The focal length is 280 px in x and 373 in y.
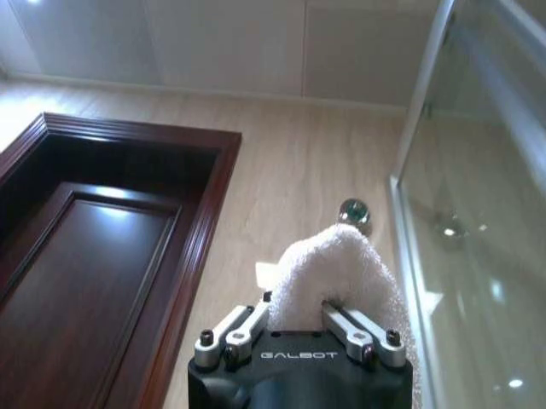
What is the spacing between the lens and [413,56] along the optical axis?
3.233 feet

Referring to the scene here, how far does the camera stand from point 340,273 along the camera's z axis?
167 millimetres

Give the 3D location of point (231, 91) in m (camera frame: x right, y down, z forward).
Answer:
(-0.185, -0.372, 1.182)

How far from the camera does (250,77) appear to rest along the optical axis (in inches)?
44.68

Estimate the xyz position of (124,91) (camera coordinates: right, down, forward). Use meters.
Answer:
(-0.671, -0.392, 1.242)

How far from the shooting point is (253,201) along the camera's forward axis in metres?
0.87

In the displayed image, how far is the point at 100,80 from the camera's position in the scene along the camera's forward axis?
1.27 metres

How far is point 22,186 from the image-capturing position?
3.279 feet

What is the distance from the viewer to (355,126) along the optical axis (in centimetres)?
106.5

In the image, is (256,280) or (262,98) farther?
(262,98)

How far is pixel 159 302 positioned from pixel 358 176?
68.2 cm

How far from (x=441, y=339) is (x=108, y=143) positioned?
114.2 centimetres

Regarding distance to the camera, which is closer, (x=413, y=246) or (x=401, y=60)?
(x=413, y=246)

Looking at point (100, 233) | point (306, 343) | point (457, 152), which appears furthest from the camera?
point (100, 233)

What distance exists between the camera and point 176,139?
1.01 meters

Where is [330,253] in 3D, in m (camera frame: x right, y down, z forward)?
(0.033, 0.020, 0.166)

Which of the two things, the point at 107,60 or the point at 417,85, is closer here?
the point at 417,85

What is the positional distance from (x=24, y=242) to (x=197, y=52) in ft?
2.61

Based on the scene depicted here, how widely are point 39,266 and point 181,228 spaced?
1.473 ft

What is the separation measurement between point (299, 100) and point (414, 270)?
69.2 cm

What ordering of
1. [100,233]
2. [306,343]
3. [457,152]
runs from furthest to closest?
1. [100,233]
2. [457,152]
3. [306,343]

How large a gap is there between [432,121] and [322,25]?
495mm

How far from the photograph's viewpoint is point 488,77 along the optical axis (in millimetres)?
447
